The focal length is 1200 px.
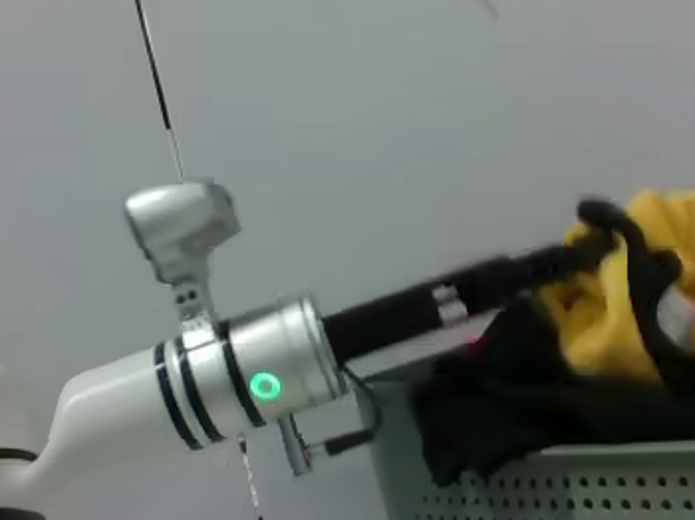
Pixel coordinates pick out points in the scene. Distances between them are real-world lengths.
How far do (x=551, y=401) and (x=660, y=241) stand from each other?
3.96 inches

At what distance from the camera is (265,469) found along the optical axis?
0.81 meters

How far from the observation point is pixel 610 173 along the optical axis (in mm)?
866

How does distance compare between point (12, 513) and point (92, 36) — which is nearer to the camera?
point (12, 513)

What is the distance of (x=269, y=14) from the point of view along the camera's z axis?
0.83 meters

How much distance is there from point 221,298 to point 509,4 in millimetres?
293

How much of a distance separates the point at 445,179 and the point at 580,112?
0.367 ft

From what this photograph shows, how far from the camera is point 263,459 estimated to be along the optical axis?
2.656 feet

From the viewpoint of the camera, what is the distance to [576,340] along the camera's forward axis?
22.20 inches

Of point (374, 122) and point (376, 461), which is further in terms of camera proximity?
point (374, 122)

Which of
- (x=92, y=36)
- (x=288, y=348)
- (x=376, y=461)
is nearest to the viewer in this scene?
(x=288, y=348)

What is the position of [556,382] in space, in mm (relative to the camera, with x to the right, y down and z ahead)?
(98, 57, 558)

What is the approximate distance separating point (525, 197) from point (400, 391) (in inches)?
11.51

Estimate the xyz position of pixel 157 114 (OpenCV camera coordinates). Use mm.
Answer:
(-128, -98, 814)

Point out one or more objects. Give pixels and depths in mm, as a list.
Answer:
- green light (269,388): 542 mm
- grey panelled wall (402,42): 848 mm

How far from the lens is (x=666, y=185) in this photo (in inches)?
34.24

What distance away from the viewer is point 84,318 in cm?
79.7

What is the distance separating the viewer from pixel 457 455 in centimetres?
56.1
